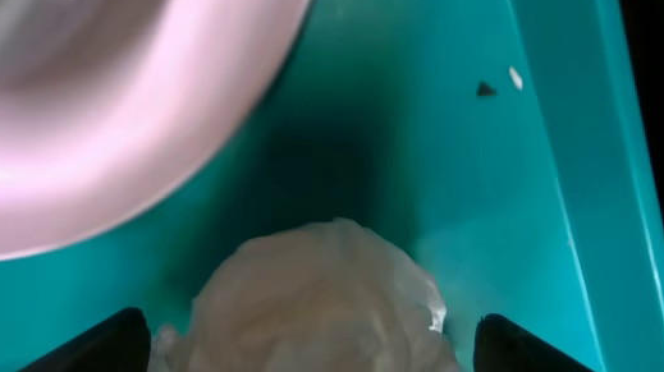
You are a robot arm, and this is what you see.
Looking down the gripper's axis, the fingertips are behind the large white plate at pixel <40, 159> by 3 cm.
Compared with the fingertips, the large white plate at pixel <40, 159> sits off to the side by 7 cm to the left.
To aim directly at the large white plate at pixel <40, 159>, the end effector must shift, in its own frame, up.
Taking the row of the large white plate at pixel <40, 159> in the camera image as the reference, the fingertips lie below it.
